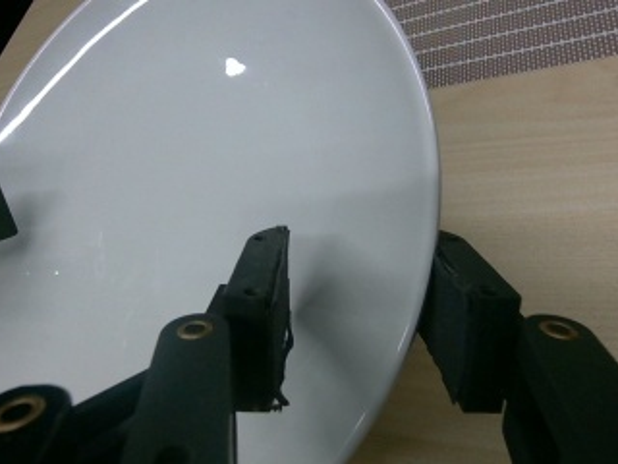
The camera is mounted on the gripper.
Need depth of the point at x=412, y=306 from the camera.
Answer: 8.5 cm
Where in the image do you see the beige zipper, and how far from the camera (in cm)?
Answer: I don't see the beige zipper anywhere in the frame.
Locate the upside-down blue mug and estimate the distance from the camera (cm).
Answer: This photo doesn't show any upside-down blue mug.
